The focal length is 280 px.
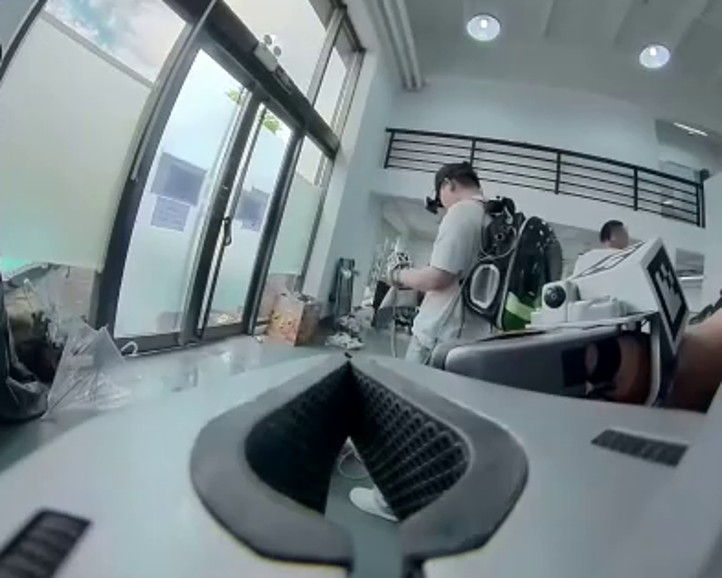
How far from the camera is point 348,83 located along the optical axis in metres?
3.373

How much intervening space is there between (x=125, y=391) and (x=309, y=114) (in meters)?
3.040

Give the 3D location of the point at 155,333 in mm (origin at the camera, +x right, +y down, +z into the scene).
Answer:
(-1574, 414, 1900)

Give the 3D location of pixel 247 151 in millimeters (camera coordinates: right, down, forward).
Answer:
(-1020, -1192, 2137)

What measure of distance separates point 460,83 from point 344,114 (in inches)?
94.18

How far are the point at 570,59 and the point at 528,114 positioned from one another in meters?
1.473

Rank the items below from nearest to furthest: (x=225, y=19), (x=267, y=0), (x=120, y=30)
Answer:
(x=120, y=30)
(x=225, y=19)
(x=267, y=0)

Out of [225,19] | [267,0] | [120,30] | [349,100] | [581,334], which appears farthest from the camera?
[349,100]

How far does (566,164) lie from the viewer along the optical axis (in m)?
3.583

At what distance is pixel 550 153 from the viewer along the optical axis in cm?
364.2

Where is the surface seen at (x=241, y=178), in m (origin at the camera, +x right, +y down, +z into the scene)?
(-1.065, -0.945, 2.194)

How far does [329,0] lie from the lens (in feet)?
7.759

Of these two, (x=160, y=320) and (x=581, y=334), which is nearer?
(x=581, y=334)

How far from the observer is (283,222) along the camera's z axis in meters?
3.035

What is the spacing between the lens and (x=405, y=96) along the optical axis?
4.248 m

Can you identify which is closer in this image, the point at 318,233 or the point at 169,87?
the point at 169,87

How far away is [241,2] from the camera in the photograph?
1.413 meters

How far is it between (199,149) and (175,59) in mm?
686

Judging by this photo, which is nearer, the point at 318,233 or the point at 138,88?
the point at 138,88

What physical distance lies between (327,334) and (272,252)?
54.76 inches

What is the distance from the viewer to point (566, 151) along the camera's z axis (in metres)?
3.528

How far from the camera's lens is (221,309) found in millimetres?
2527

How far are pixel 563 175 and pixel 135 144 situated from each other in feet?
17.353
